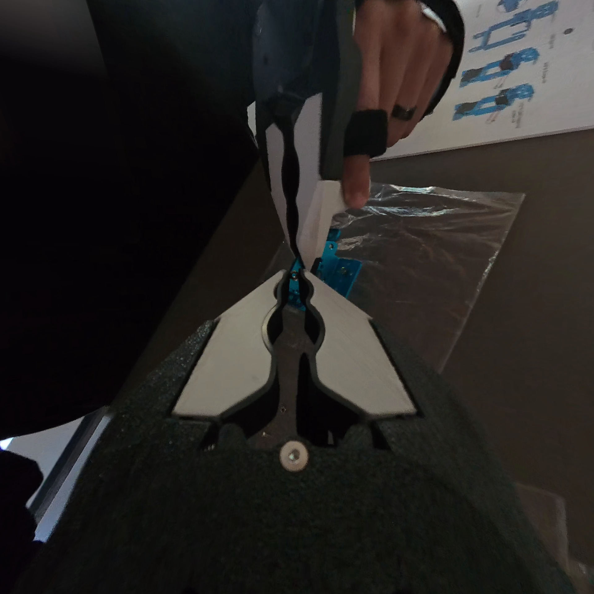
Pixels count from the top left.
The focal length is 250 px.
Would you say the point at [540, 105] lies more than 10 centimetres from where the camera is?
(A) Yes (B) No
(A) Yes
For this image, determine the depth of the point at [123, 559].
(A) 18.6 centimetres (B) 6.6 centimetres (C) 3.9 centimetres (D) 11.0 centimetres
(C) 3.9 centimetres
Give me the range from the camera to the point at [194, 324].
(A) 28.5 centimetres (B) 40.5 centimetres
(A) 28.5 centimetres
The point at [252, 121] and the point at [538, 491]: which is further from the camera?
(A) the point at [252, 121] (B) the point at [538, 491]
(A) the point at [252, 121]
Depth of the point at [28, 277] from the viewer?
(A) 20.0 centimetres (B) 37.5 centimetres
(A) 20.0 centimetres
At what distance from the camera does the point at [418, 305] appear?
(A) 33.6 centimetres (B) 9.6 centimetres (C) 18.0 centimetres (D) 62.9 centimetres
(C) 18.0 centimetres
